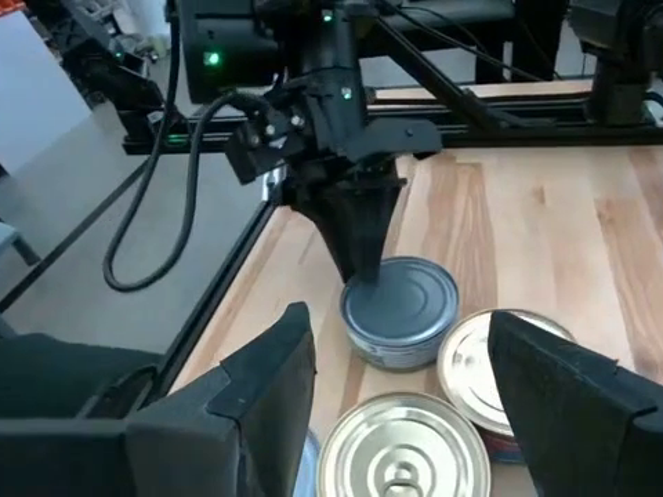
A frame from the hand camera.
Question: In this image, is the grey-lidded round tin located at (398, 311) less than 0.43 m from the tips of the fingers?
Answer: Yep.

